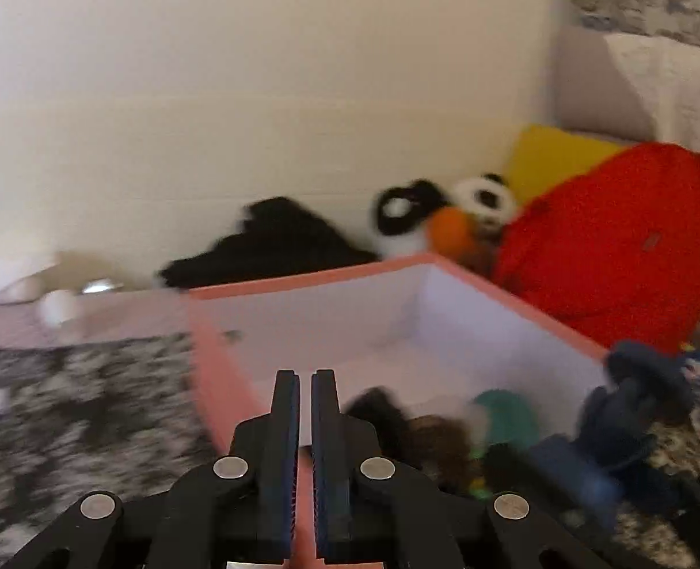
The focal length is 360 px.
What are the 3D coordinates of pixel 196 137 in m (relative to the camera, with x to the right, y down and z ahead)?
(-0.260, -0.253, 0.580)

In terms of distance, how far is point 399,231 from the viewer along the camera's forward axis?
678mm

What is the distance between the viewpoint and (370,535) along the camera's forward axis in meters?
0.059

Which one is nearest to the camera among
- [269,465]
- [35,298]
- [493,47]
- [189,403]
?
[269,465]

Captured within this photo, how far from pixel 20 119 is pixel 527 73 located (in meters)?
1.130

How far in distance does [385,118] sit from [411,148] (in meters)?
0.090

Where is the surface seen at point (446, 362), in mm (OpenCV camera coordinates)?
(129, 103, 487)

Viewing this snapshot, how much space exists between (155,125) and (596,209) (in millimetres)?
740

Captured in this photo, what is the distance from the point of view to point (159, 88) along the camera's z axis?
0.515 m

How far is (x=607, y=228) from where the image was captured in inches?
19.38

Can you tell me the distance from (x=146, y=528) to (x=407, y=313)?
467 millimetres

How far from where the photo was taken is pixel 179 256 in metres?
0.656

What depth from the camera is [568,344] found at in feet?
1.195

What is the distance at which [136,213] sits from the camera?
0.588 metres

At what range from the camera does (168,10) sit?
0.459m

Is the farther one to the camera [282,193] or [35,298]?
[282,193]

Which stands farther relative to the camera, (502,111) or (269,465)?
(502,111)

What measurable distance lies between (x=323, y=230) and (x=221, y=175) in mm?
212

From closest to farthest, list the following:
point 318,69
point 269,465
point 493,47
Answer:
point 269,465 → point 318,69 → point 493,47

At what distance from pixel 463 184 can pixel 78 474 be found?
77.4cm

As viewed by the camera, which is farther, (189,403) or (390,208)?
(390,208)

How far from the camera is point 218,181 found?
63.0cm

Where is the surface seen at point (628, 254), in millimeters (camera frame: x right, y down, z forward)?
(427, -37, 467)
